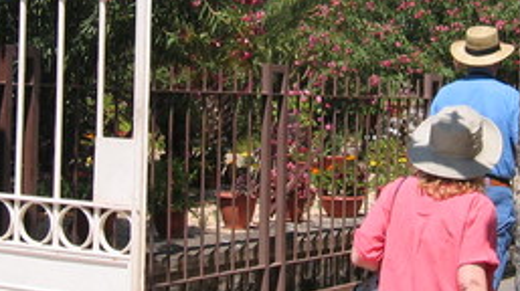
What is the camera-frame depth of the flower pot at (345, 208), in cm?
917.2
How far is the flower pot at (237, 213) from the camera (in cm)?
880.5
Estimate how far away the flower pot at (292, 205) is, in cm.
860.2
